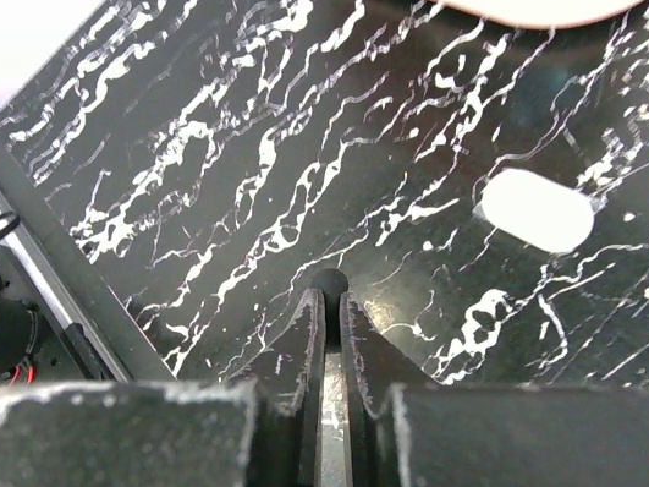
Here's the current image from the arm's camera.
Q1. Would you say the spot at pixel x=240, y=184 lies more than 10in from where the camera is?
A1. Yes

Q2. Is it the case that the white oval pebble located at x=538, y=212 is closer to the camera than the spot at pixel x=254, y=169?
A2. Yes

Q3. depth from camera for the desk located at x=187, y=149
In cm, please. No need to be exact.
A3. 43cm

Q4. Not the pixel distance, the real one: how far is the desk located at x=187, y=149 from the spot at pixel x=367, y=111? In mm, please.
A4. 165mm

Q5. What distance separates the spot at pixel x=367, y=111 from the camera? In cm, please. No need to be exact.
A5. 38cm

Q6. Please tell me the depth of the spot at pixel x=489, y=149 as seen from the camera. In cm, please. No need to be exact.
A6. 33cm

